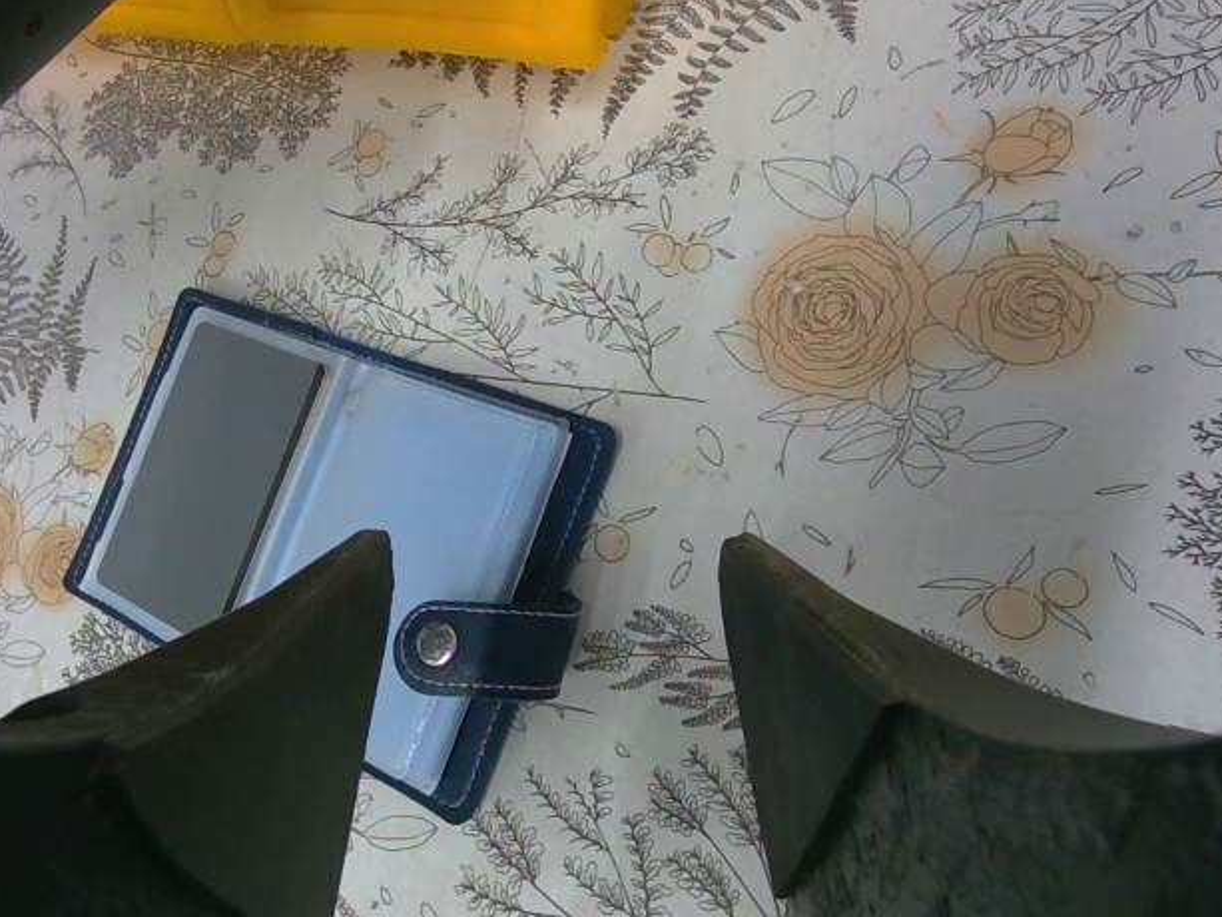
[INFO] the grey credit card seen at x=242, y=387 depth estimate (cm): 25
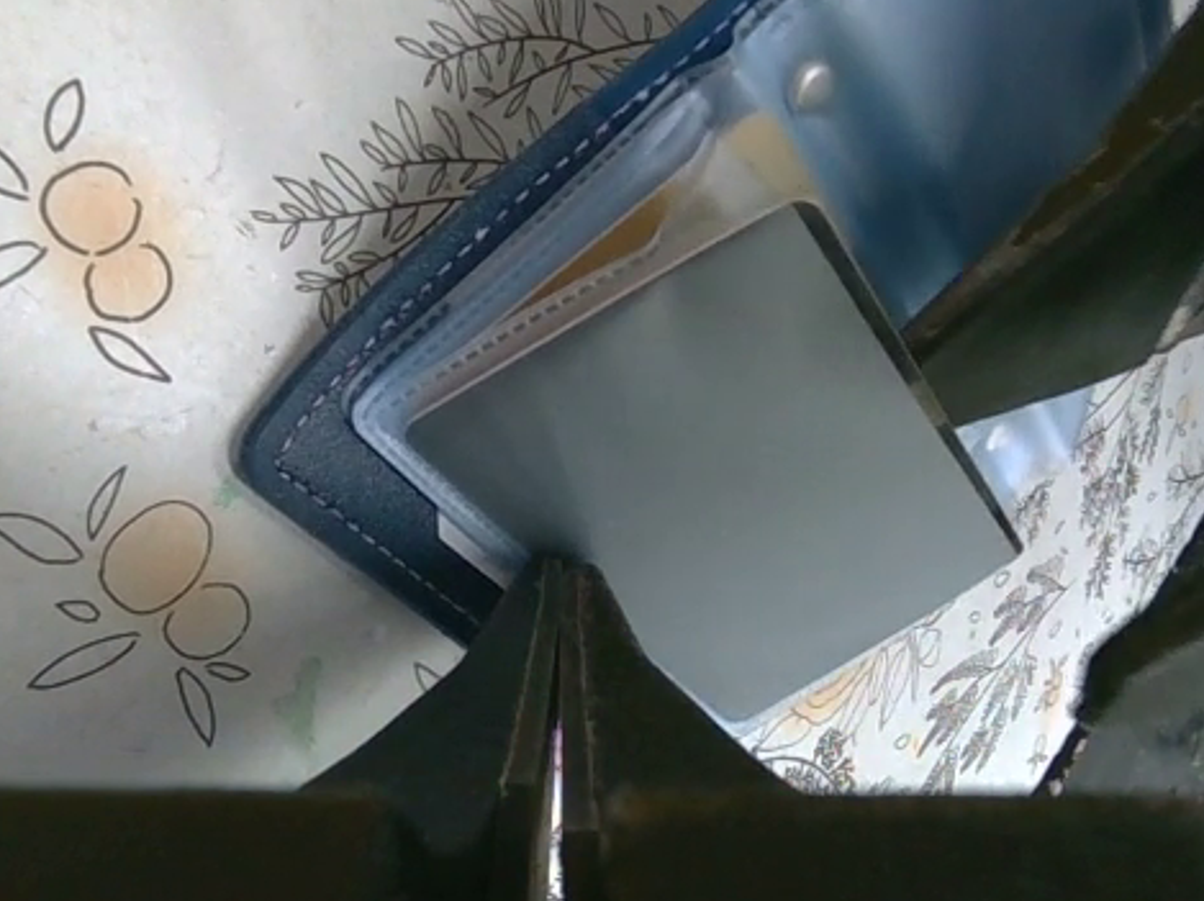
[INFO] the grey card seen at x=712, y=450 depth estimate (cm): 13
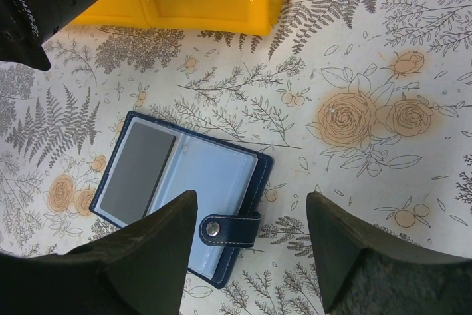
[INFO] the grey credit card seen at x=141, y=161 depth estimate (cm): 25
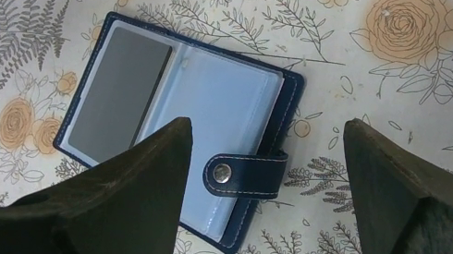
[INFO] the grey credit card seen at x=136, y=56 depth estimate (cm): 26
